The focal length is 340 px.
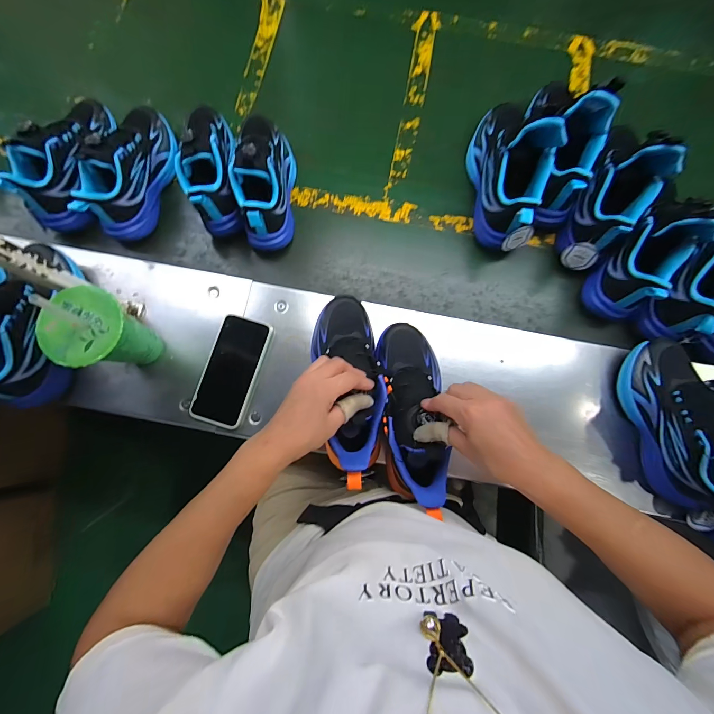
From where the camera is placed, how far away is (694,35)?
0.666 meters

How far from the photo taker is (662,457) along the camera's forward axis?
18.09 inches

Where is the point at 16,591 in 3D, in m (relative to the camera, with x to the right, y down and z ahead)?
(-0.953, 0.656, 0.954)

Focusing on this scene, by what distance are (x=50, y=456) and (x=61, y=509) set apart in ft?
0.580

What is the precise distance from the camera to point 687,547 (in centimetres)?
28.8

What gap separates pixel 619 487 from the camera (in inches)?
19.36

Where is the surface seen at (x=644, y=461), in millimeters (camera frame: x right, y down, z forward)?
(413, 150, 489)

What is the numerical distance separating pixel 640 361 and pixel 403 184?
461mm

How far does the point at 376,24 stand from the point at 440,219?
0.447 metres

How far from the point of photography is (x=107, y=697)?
0.211m

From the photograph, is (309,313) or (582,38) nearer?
(309,313)

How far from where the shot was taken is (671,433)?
443 millimetres

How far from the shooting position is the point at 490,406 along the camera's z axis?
33.2 centimetres

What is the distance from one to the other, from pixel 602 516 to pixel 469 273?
15.68 inches

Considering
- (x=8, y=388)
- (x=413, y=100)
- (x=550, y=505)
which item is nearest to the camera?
(x=550, y=505)

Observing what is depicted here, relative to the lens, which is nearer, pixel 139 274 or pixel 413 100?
pixel 139 274

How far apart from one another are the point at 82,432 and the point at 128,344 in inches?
35.72

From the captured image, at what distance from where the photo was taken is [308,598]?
9.17 inches

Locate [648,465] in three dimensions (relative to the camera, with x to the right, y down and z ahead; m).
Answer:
(0.414, 0.154, 0.483)

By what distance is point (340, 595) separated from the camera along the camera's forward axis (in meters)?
0.236

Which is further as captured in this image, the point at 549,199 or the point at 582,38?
the point at 582,38

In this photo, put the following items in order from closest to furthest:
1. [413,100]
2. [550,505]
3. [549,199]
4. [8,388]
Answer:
[550,505], [8,388], [549,199], [413,100]

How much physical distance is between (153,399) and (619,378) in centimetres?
69.7
